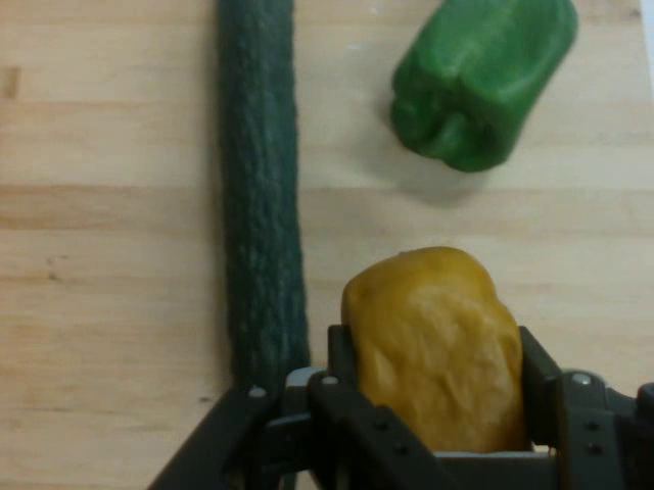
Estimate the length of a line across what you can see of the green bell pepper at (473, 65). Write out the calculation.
Real size ≈ 5.7 cm
Opposite edges: (418, 33), (536, 101)
Apparent size = √((536 - 418)² + (101 - 33)²) = 136 px
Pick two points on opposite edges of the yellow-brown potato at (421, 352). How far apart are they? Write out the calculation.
Real size ≈ 4.1 cm
Opposite edges: (358, 358), (521, 345)
Apparent size = √((521 - 358)² + (358 - 345)²) = 164 px
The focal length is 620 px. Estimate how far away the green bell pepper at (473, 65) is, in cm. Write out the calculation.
Depth = focal length × real size / apparent size = 620 × 5.7 / 136 = 26.0 cm
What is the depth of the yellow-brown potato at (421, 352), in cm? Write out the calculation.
Depth = focal length × real size / apparent size = 620 × 4.1 / 164 = 15.5 cm
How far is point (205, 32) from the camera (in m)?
0.330
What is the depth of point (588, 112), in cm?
31.1
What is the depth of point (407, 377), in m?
0.152
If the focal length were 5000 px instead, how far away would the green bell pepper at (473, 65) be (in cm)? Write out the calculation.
Depth = focal length × real size / apparent size = 5000 × 5.7 / 136 = 209.6 cm
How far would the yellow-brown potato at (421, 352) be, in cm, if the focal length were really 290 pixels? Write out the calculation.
Depth = focal length × real size / apparent size = 290 × 4.1 / 164 = 7.2 cm
